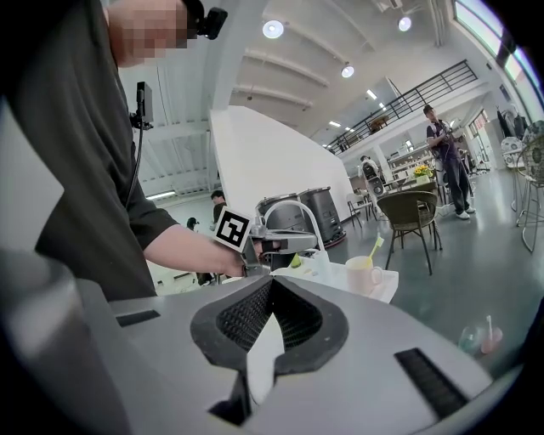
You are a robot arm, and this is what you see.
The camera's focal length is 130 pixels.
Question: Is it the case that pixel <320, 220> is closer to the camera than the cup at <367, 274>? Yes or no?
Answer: no

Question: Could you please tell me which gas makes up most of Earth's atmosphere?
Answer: Nitrogen makes up most of Earth's atmosphere.

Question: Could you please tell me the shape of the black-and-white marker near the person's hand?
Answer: The marker is square.

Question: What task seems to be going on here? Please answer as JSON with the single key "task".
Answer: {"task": "using hand-held grippers to handle small items on a table"}

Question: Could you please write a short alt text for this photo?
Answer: A fisheye view from a gripper shows a person in a dark shirt working at a table in a bright, high-ceilinged room.

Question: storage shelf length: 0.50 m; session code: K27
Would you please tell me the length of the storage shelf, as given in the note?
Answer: The storage shelf is 0.50 m long.

